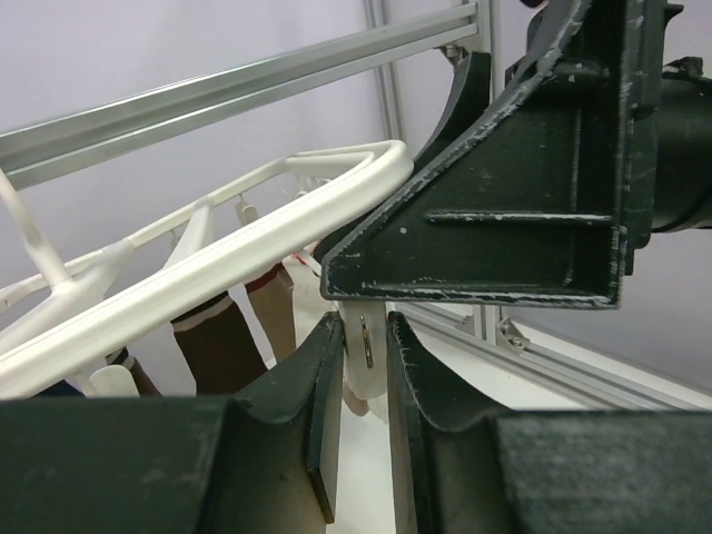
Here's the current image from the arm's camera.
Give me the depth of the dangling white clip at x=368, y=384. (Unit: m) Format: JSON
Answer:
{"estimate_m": 0.141}
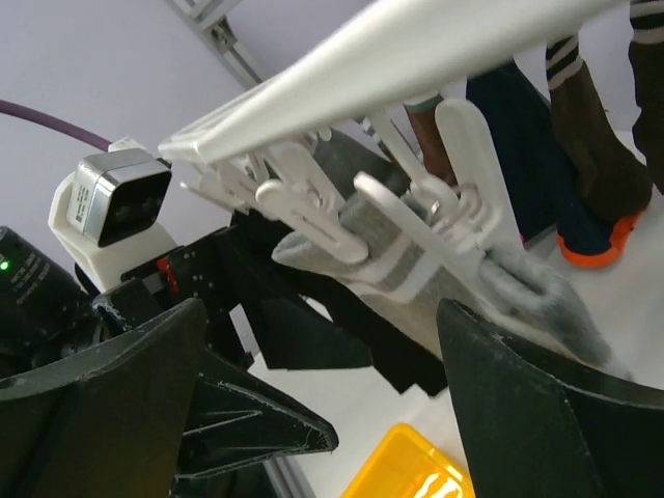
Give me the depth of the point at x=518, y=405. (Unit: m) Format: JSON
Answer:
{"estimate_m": 0.088}
